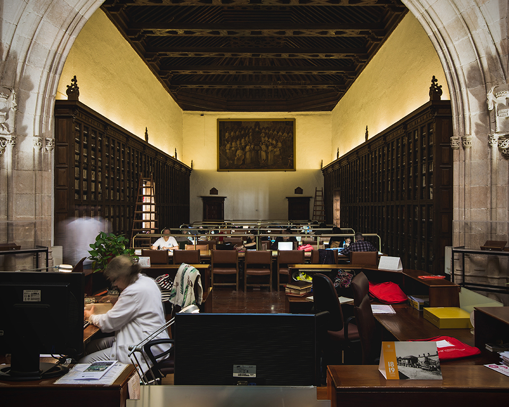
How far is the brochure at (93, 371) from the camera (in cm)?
186.8
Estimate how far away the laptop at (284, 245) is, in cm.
771.9
